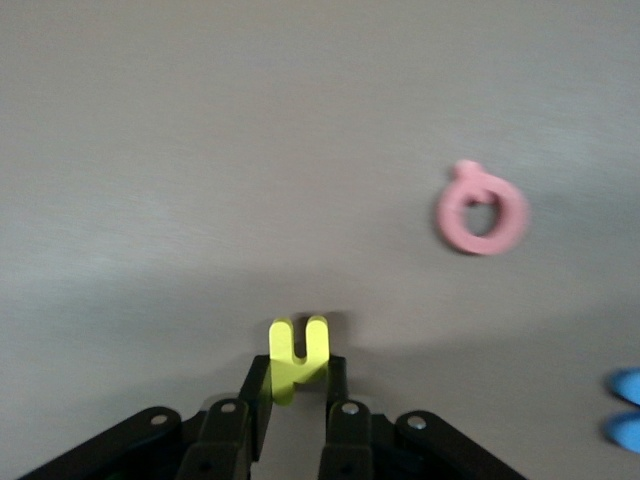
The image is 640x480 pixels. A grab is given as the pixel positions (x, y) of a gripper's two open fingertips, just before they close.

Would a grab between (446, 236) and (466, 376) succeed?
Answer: No

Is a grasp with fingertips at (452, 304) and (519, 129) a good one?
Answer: Yes

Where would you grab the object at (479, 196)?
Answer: [[465, 137], [490, 279]]

